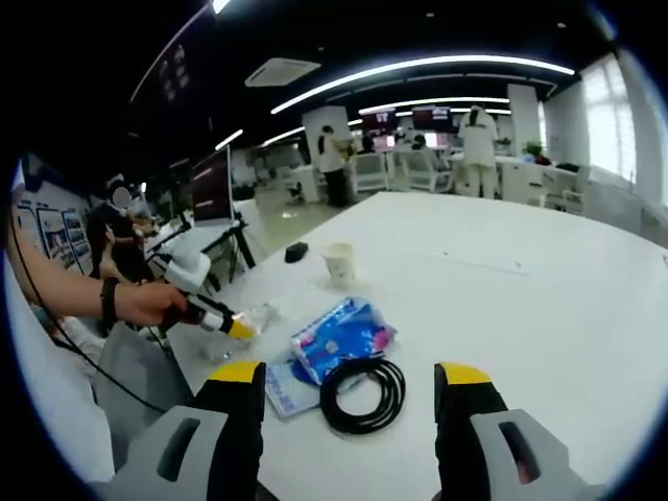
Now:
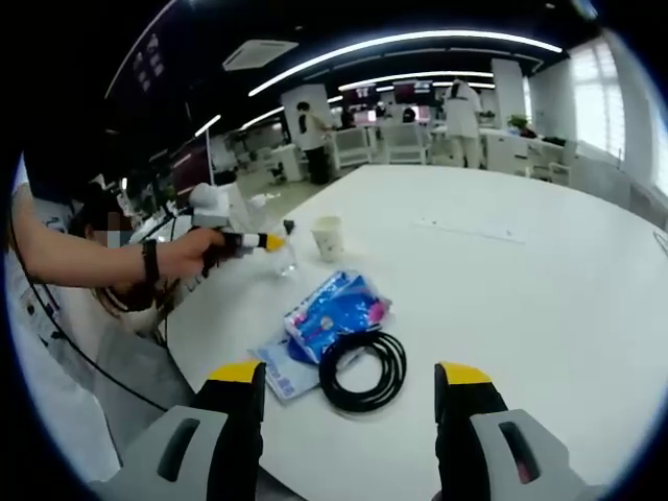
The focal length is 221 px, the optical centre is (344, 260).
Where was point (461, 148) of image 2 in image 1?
[478, 177]
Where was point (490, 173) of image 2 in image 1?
[502, 203]
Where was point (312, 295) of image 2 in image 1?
[320, 319]
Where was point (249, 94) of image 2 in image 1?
[272, 111]
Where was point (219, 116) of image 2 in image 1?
[241, 131]
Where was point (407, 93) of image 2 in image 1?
[426, 119]
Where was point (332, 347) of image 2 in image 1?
[335, 370]
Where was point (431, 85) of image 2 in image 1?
[449, 111]
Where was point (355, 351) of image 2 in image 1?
[357, 376]
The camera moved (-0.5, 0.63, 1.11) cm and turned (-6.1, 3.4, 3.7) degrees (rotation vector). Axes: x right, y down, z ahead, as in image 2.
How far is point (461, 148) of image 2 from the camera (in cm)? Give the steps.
Same point in image 1: (478, 177)
Lens distortion: too large to triangulate
Estimated depth ≈ 229.3 cm
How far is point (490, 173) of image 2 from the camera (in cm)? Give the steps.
Same point in image 1: (502, 203)
Lens distortion: too large to triangulate
Estimated depth ≈ 78.4 cm
